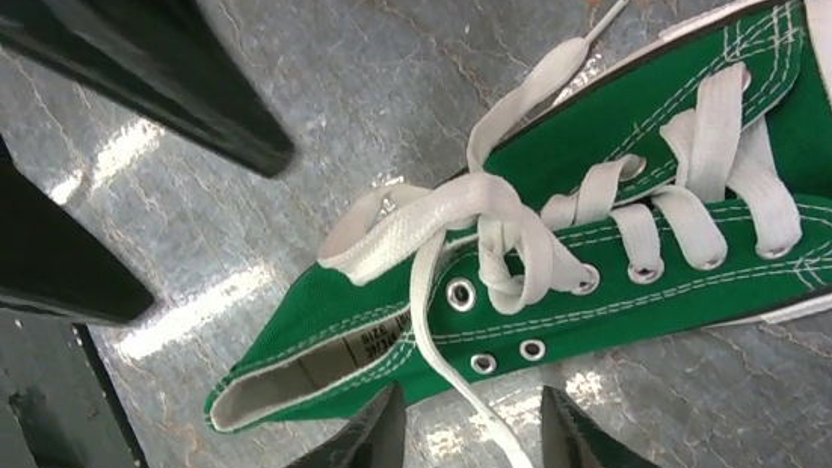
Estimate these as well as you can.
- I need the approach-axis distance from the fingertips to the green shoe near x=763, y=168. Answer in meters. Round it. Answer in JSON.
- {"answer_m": 0.05}
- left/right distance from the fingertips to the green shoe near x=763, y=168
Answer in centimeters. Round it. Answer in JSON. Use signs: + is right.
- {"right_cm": 7}
